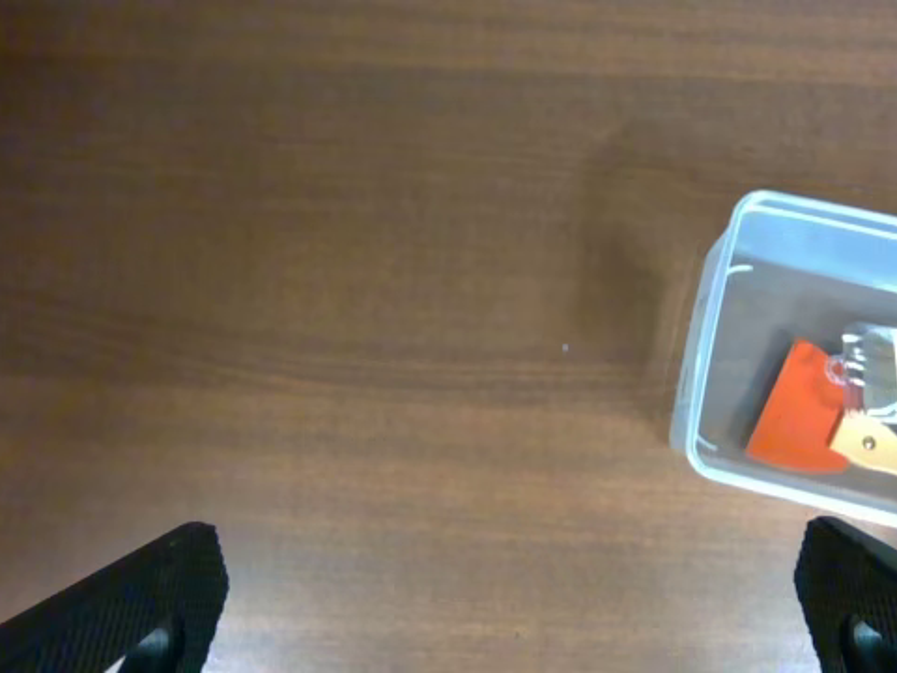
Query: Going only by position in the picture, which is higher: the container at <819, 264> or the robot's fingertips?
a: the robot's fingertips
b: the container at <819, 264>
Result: b
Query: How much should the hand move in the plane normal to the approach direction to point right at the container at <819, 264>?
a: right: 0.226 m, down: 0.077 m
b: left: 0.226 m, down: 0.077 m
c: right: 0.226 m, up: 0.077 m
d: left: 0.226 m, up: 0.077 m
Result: a
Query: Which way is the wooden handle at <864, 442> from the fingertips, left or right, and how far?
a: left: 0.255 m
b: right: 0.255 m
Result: b
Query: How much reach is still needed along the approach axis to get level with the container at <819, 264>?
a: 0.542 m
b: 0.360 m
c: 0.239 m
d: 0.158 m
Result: b
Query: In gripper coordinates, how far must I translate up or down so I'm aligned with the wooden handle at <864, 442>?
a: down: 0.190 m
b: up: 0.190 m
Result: a
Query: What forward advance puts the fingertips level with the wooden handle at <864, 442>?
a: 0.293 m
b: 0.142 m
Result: a
